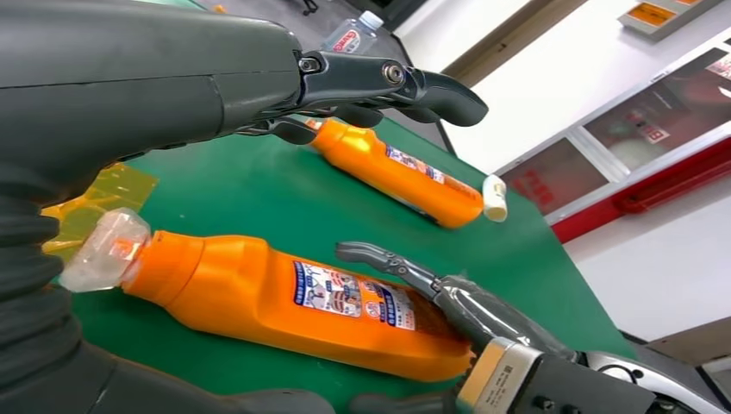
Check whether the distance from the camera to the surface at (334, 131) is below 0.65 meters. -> yep
